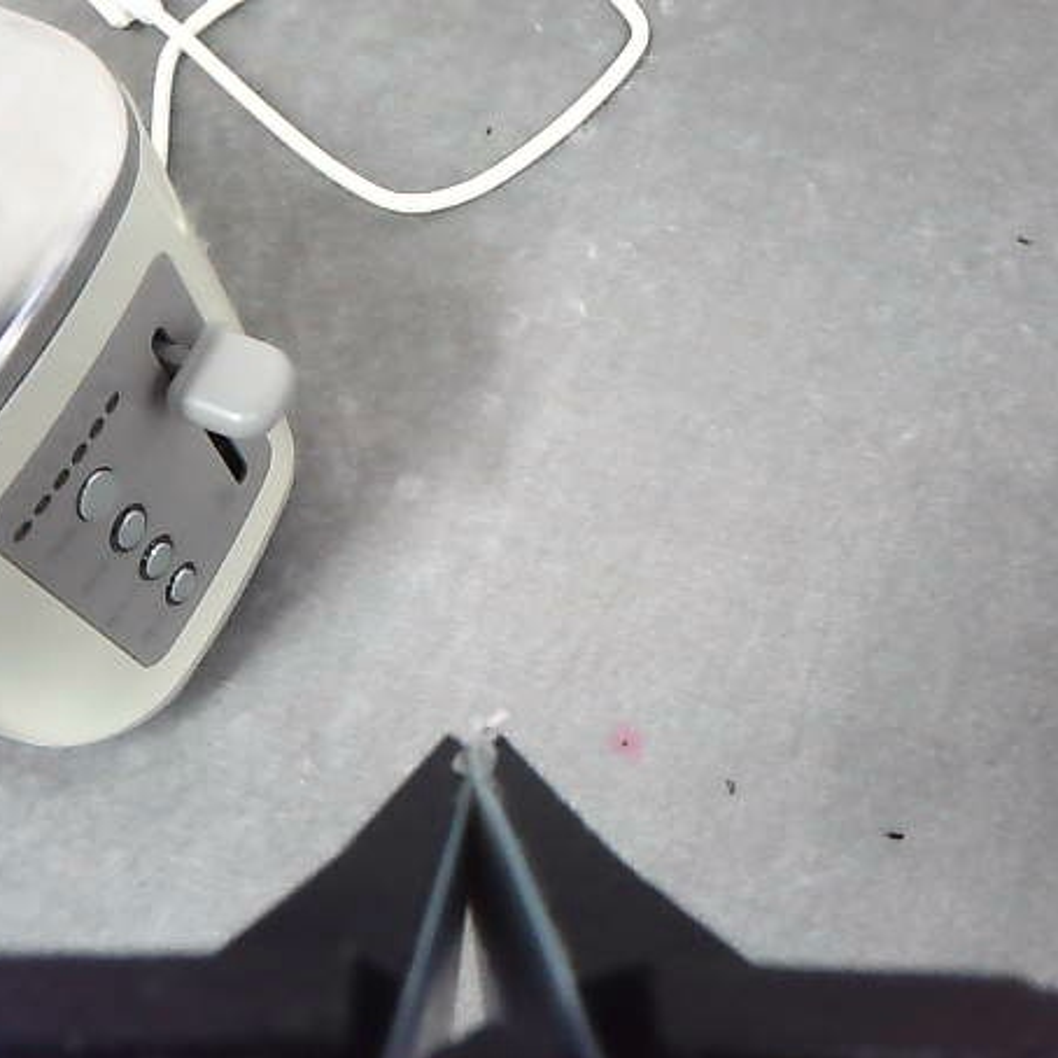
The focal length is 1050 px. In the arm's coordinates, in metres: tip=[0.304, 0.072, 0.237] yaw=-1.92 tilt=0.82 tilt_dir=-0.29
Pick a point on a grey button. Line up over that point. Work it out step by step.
Grey button: pixel (185, 581)
Where the gripper would land: (519, 940)
Error right in the picture ≈ -0.100 m
Error up in the picture ≈ 0.097 m
Picture right, in the arm's axes = (cos(yaw), sin(yaw)) = (cos(-1.92), sin(-1.92)) = (-0.342, -0.940)
Picture up, in the arm's axes = (-sin(yaw), cos(yaw)) = (0.940, -0.342)
Move = error right × picture right + error up × picture up = -0.100 × (-0.342, -0.940) + 0.097 × (0.940, -0.342) = (0.125, 0.061) m
Goal = tip + move = (0.304, 0.072) + (0.125, 0.061) = (0.429, 0.133) m
Distance to move = √(0.125² + 0.061²) = 0.139 m
Lined up before the move (within 0.02 m)? 0.139 ≥ 0.02, so no
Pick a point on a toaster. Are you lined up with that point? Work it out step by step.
Toaster: pixel (10, 441)
Where the gripper would land: (519, 940)
Error right in the picture ≈ -0.106 m
Error up in the picture ≈ 0.085 m
Picture right, in the arm's axes = (cos(yaw), sin(yaw)) = (cos(-1.92), sin(-1.92)) = (-0.342, -0.940)
Picture up, in the arm's axes = (-sin(yaw), cos(yaw)) = (0.940, -0.342)
Move = error right × picture right + error up × picture up = -0.106 × (-0.342, -0.940) + 0.085 × (0.940, -0.342) = (0.116, 0.071) m
Goal = tip + move = (0.304, 0.072) + (0.116, 0.071) = (0.420, 0.143) m
Distance to move = √(0.116² + 0.071²) = 0.136 m
Lined up (within 0.02 m)? 0.136 ≥ 0.02, so no
